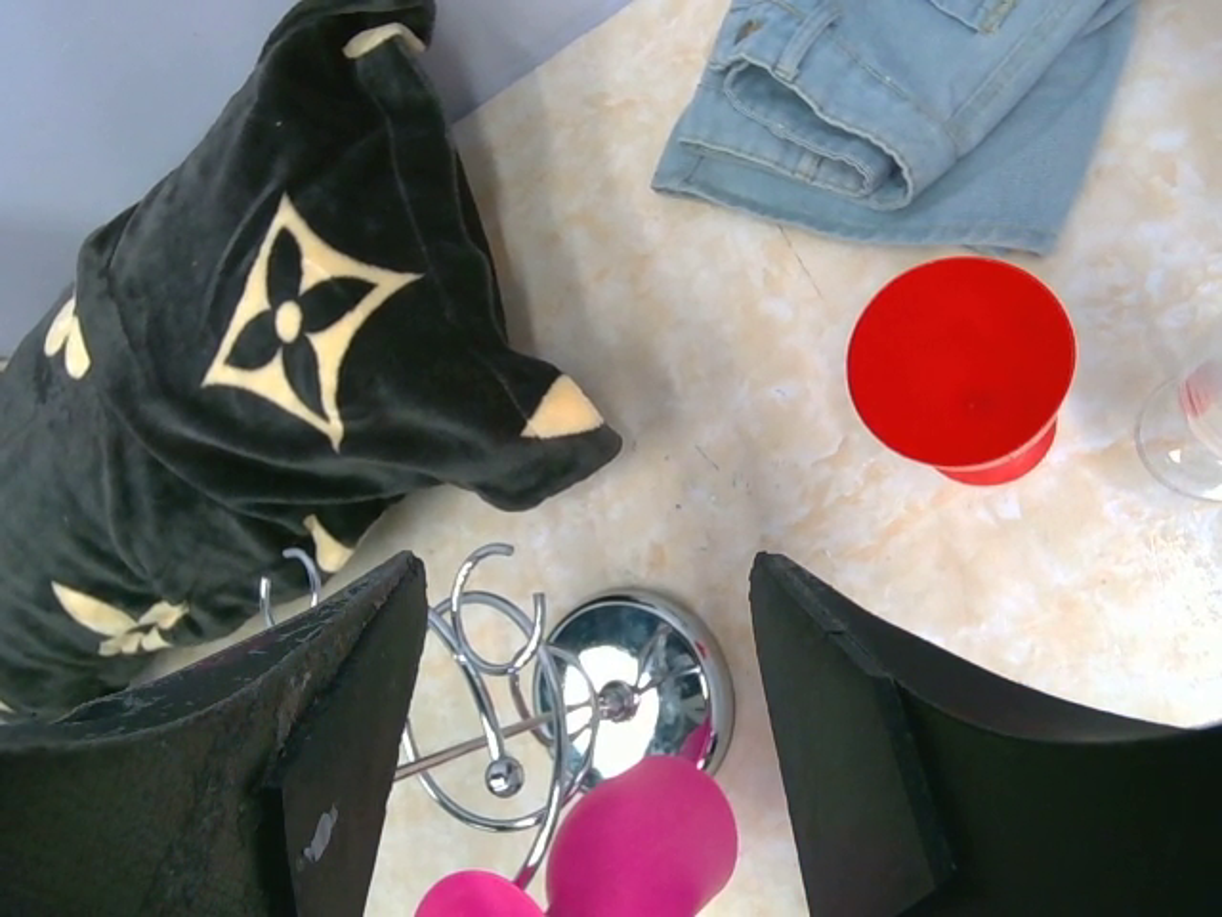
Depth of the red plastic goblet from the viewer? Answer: Looks like 295 millimeters.
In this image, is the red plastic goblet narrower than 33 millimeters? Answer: No
